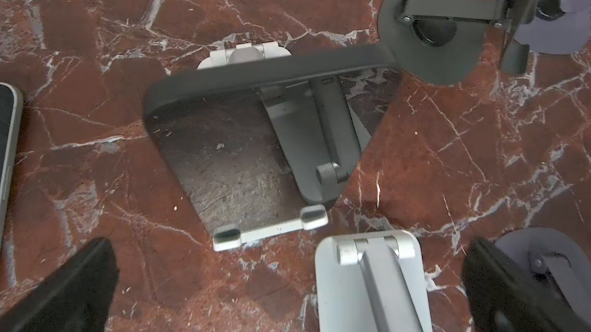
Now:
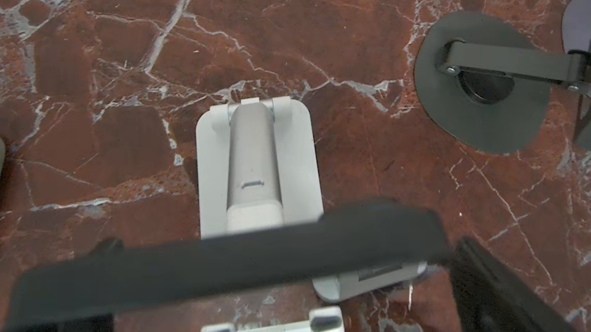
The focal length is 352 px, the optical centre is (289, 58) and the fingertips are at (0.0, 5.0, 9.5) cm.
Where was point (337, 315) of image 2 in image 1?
[322, 209]
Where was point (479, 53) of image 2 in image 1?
[427, 2]
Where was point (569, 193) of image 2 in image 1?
[498, 113]
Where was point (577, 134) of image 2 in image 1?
[500, 62]
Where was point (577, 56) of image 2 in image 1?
[501, 0]
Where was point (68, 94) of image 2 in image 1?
[76, 49]
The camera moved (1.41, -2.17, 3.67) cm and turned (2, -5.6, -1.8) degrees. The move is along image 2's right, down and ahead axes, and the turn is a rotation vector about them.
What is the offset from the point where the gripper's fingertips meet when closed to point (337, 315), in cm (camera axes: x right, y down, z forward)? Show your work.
In image 1: (322, 209)
Lens distortion: small
With the camera's turn undone = (322, 209) rotated by (-2, 5.6, 1.8) degrees = (353, 228)
Shift in y = 228 - 315 = -87 px
Pixels from centre = 228 - 58 = 170 px
Depth = (focal length * move down - pixels from centre * move ahead) / shift = (352 * (-2.17) - 170 * 3.67) / (-87) = (-763.84 - 623.9) / (-87) = -1387.74 / (-87) = 16.0 cm
Right of the camera: about 2.2 cm
Down from the camera: about 11.0 cm
Offset = (right, down, depth) - fingertips = (2.2, 11.0, 16.0) - (0.0, 5.0, 9.5) = (2.2, 6.0, 6.5) cm
Is that point where the fingertips would close? no
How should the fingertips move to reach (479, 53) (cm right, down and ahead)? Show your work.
In image 1: (427, 2)
Lens distortion: small, but non-square pixels can throw off triangulation
Depth: about 20.4 cm
Right of the camera = (x - centre x) * depth / focal length = (479 - 289) * 20.4 / 352 = 11.0 cm
Down from the camera = (y - centre y) * depth / focal length = (53 - 58) * 20.4 / 352 = -0.3 cm
Offset = (right, down, depth) - fingertips = (11.0, -0.3, 20.4) - (0.0, 5.0, 9.5) = (11.0, -5.3, 10.9) cm
Is that point where the fingertips would close? no
